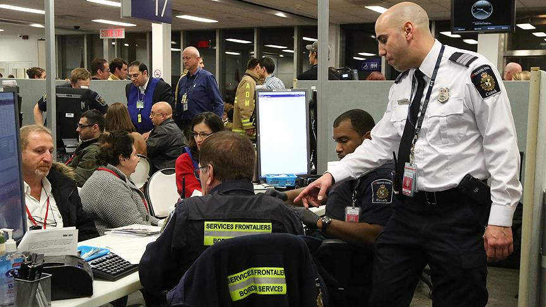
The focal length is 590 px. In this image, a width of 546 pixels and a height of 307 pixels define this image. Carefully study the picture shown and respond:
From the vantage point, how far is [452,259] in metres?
2.16

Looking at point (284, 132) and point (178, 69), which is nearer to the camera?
point (284, 132)

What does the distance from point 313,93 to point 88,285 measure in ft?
7.53

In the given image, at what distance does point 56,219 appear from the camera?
2.69 m

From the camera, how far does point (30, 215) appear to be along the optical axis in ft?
8.48

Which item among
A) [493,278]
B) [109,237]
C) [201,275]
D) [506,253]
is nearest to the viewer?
[201,275]

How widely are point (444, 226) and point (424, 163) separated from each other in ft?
0.80

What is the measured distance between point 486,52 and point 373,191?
7502 millimetres

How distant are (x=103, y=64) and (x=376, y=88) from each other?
5.04 metres

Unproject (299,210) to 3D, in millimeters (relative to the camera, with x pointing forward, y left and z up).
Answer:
(2629, -118, -254)

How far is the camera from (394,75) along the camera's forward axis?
13.7 meters

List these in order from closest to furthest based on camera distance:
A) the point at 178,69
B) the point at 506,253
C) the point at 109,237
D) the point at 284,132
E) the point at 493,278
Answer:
1. the point at 506,253
2. the point at 109,237
3. the point at 284,132
4. the point at 493,278
5. the point at 178,69

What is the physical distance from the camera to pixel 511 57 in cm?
1210

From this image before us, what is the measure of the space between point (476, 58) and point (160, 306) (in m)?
1.93

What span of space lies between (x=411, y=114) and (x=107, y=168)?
1.70 m

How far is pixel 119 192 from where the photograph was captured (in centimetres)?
304

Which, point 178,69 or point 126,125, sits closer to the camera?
point 126,125

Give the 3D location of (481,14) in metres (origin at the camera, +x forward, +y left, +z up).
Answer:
(6.27, -2.23, 1.49)

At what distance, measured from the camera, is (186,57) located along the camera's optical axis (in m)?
6.25

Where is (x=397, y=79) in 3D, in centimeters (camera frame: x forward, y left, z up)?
(252, -54, 32)

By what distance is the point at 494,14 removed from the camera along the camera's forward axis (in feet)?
20.3

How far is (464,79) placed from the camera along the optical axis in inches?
85.3

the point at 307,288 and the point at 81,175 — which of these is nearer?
the point at 307,288
